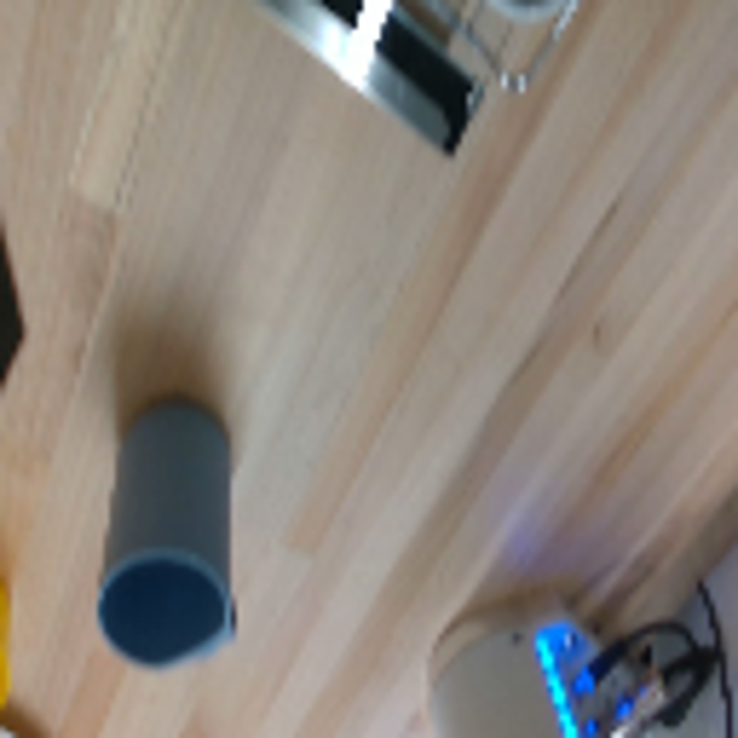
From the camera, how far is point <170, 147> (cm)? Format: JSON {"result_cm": 40.0}
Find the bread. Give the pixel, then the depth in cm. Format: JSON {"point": null, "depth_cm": null}
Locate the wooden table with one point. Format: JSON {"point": [435, 377]}
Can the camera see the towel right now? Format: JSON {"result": false}
